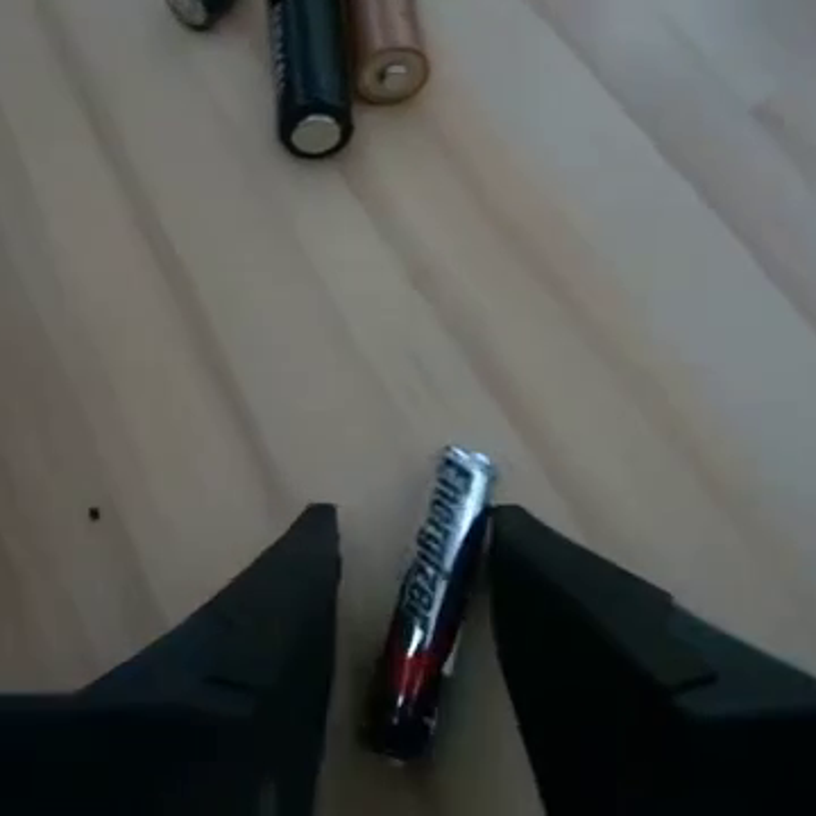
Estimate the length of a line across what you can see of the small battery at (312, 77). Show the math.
Actual size ≈ 1.2 cm
Endpoints: (275, 81), (347, 74)
Size in pixels = √((347 − 275)² + (81 − 74)²) = 72 px
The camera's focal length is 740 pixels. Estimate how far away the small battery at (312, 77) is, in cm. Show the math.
Distance from the camera = focal length × actual size ÷ size in pixels = 740 × 1.2 ÷ 72 = 12.3 cm
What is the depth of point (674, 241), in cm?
11.7
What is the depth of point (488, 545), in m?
0.099
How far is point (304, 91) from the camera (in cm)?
11.4
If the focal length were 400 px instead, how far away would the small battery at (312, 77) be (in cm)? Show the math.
Distance from the camera = focal length × actual size ÷ size in pixels = 400 × 1.2 ÷ 72 = 6.7 cm
